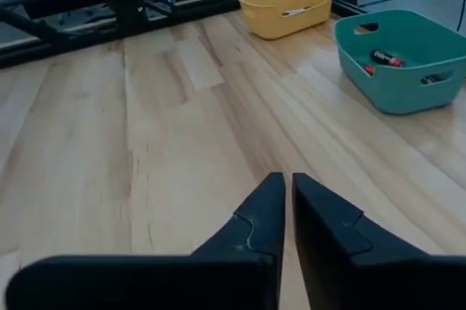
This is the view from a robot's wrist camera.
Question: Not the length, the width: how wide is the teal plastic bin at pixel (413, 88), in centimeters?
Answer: Best guess: 15.5 centimeters.

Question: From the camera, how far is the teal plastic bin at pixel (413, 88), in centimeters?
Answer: Approximately 30.7 centimeters.

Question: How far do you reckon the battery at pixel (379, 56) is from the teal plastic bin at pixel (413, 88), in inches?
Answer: Just about 4.9 inches.

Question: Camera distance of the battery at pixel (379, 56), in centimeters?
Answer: I'd estimate 41.8 centimeters.

